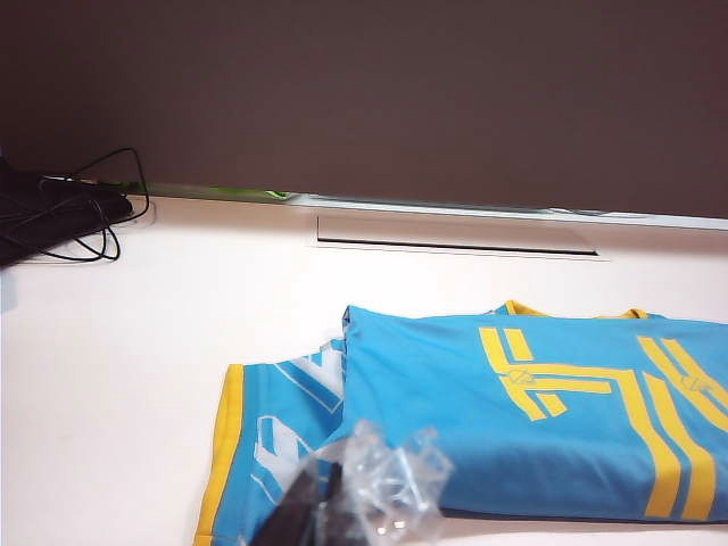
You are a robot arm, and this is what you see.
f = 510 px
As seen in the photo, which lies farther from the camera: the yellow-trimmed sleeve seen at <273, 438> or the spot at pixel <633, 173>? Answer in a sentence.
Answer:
That would be the spot at pixel <633, 173>.
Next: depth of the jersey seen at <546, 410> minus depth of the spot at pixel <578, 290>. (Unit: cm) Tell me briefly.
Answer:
Roughly -21.7 centimeters.
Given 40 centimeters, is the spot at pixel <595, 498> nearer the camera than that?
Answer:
Yes.
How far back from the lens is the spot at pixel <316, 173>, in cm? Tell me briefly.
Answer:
Depth: 72.3 centimeters.
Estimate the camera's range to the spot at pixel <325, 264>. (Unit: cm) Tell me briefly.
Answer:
Roughly 58.1 centimeters.
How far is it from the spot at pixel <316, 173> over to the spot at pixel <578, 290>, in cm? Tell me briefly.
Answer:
Best guess: 37.6 centimeters.
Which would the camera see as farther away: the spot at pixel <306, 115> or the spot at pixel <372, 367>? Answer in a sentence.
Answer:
I think the spot at pixel <306, 115>.
